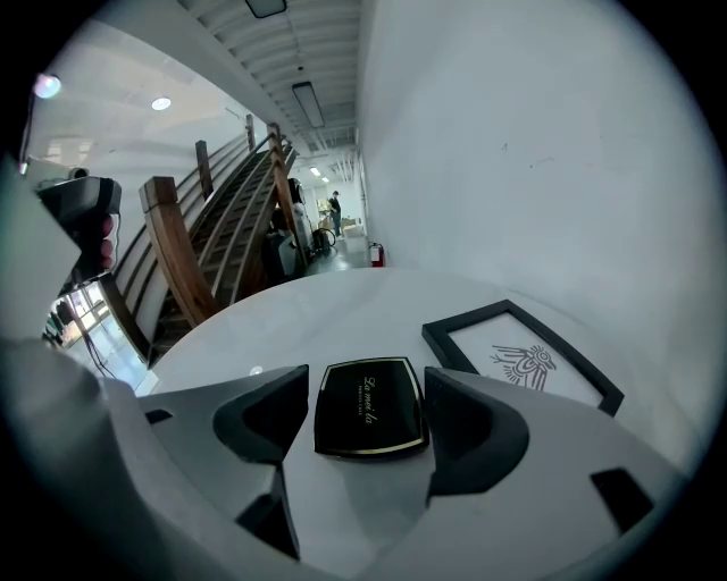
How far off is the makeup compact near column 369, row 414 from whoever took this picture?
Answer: 8.7 cm.
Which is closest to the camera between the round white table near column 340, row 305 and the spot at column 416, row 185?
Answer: The round white table near column 340, row 305.
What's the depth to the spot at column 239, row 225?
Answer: 135.0 cm.
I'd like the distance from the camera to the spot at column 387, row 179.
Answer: 110.5 cm.
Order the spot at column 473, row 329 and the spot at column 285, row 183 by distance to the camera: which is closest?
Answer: The spot at column 473, row 329.
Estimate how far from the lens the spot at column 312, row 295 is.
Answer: 27.9 cm.
